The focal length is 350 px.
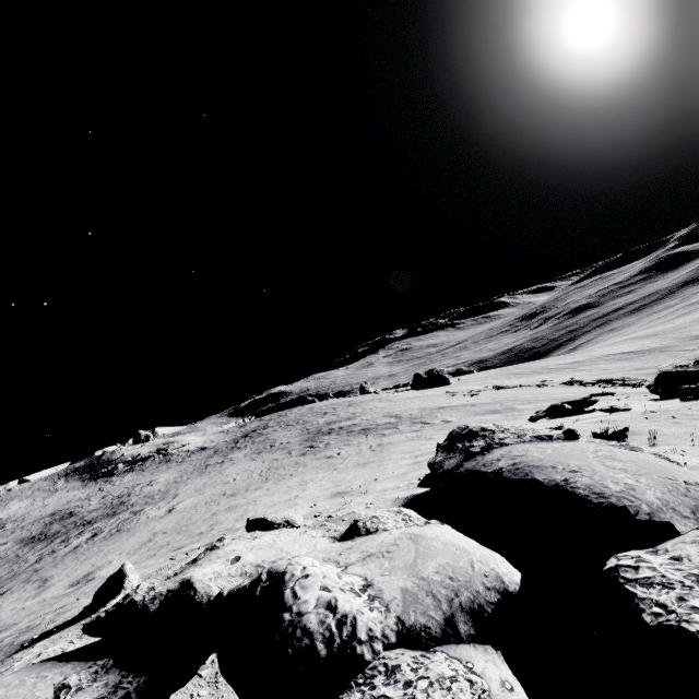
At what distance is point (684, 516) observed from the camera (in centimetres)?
186

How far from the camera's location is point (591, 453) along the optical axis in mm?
2656

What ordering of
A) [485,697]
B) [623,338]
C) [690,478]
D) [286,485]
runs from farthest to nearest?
1. [623,338]
2. [286,485]
3. [690,478]
4. [485,697]

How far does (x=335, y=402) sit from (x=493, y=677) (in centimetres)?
5085

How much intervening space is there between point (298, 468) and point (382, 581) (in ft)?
53.9

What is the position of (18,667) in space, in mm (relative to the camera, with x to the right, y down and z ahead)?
(-2549, 2448, 2688)

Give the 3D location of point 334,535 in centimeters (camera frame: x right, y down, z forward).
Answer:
(-9, 115, 216)

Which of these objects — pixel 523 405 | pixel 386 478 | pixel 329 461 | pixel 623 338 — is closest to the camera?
pixel 386 478

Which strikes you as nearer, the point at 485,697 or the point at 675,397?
the point at 485,697

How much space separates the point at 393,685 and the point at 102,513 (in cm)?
3405

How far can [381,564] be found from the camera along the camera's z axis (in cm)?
162

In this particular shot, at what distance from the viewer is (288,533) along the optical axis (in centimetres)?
220

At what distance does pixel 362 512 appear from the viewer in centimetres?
439

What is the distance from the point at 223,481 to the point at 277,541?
21014 mm

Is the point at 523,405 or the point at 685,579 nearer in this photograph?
the point at 685,579

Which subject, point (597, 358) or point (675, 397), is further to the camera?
point (597, 358)

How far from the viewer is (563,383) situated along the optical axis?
101ft

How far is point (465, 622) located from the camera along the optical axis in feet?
4.17

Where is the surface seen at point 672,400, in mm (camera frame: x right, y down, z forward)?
(8203, 1291, 8883)

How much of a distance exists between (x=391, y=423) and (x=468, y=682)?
2172 cm

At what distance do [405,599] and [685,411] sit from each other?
888 cm

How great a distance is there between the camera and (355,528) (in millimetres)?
2143

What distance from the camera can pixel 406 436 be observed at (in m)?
16.7
